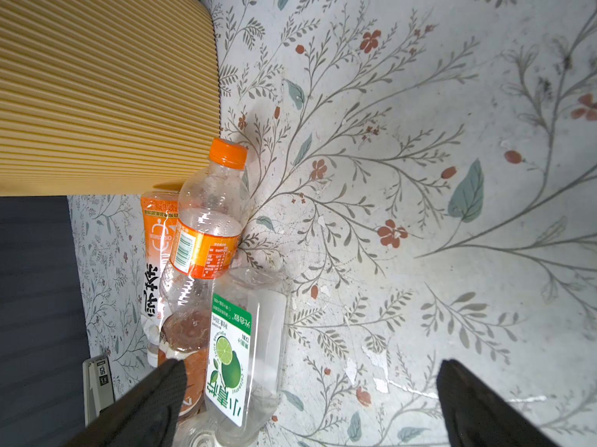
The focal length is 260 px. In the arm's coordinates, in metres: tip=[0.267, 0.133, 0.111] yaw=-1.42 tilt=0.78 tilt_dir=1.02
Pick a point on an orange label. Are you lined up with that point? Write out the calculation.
Orange label: pixel (203, 252)
Going straight down, the gripper lands at: (399, 305)
Error right in the picture ≈ -0.152 m
Error up in the picture ≈ 0.029 m
Picture right, in the arm's axes = (cos(yaw), sin(yaw)) = (cos(-1.42), sin(-1.42)) = (0.150, -0.989)
Picture up, in the arm's axes = (-sin(yaw), cos(yaw)) = (0.989, 0.150)
Move = error right × picture right + error up × picture up = -0.152 × (0.150, -0.989) + 0.029 × (0.989, 0.150) = (0.006, 0.155) m
Target = tip + move = (0.267, 0.133) + (0.006, 0.155) = (0.273, 0.288) m
Distance to move = √(0.006² + 0.155²) = 0.155 m
Lined up (within 0.02 m)? 0.155 ≥ 0.02, so no
